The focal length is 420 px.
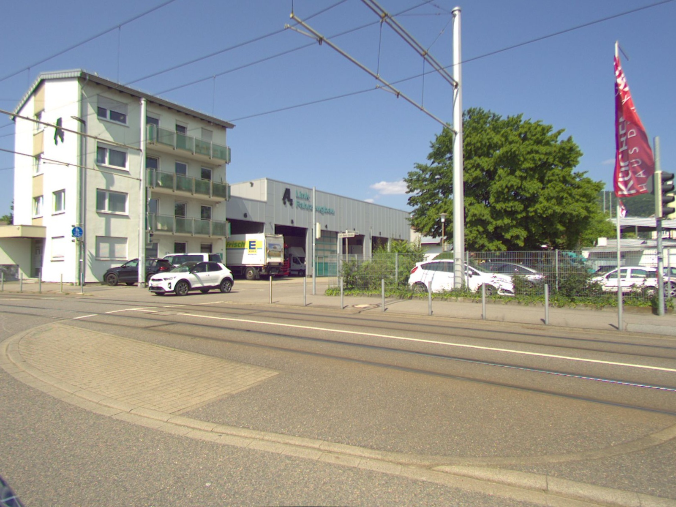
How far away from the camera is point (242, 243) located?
33.3 metres

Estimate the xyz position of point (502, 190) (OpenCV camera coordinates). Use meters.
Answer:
(10.04, -3.73, 26.57)

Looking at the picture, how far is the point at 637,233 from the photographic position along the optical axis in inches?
2968

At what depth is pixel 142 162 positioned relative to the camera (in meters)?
21.5

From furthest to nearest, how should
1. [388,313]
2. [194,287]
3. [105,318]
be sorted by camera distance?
[194,287] → [388,313] → [105,318]

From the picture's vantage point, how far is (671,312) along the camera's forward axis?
36.3ft

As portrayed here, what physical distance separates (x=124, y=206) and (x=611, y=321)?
2539 centimetres

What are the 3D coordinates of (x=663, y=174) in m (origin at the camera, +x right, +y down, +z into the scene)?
(7.80, -1.84, 10.71)

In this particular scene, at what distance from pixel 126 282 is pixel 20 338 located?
664 inches

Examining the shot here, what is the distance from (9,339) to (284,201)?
31.7 metres

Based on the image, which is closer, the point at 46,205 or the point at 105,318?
the point at 105,318

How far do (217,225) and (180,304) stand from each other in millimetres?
16321

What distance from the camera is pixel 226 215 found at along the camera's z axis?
32628 mm

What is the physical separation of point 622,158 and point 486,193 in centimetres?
1834

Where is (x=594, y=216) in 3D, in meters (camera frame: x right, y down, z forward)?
(15.94, -2.23, 27.49)

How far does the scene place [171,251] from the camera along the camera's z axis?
28.2 m

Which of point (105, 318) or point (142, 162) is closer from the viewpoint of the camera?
point (105, 318)

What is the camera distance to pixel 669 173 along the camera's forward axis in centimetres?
1091

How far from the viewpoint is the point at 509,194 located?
26954 millimetres

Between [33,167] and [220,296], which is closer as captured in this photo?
[220,296]

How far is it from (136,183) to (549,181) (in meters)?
26.0

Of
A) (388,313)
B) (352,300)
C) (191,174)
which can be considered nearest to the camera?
(388,313)

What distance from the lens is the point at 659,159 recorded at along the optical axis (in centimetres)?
1098
